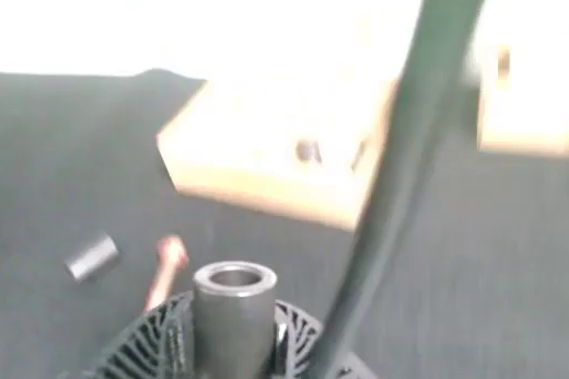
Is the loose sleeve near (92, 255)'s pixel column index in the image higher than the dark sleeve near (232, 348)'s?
No

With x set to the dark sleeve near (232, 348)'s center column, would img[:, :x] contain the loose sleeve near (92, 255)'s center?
Yes

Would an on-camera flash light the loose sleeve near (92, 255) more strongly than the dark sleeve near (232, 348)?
No

